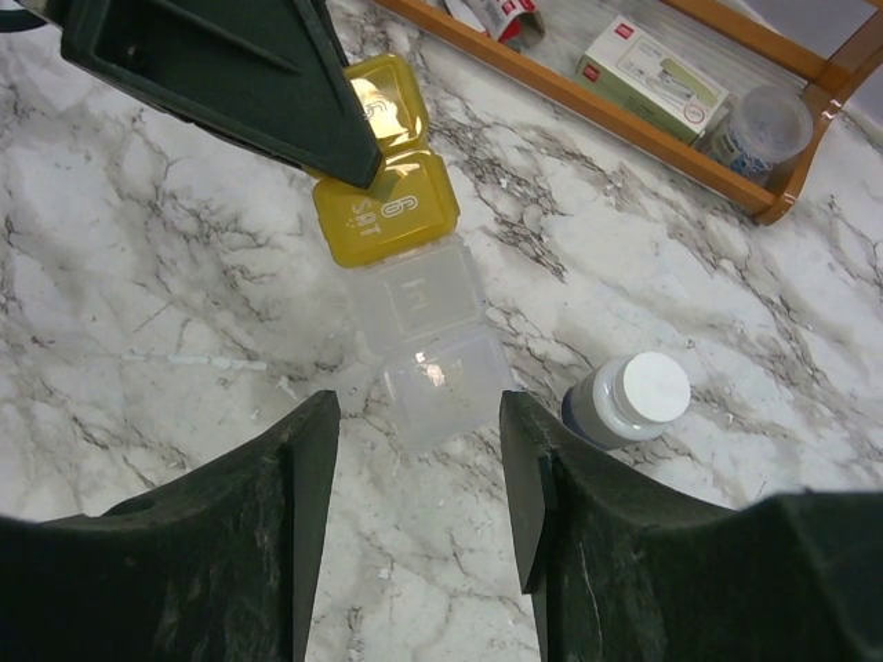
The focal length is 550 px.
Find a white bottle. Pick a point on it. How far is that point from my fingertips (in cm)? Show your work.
Where the fingertips would meet: pixel (419, 400), depth ≈ 14.9 cm
White bottle: pixel (627, 403), depth ≈ 28.4 cm
Forward = object depth − fingertip depth = 28.4 − 14.9 = 13.5 cm
Right of the fingertips ≈ 10.3 cm
Down from the fingertips ≈ 1.8 cm
Total distance = √(forward² + right² + down²) = √(13.5² + 10.3² + 1.8²) = 17.1 cm
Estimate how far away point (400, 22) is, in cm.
45.9
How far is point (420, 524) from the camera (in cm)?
33.3
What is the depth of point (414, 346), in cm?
16.5
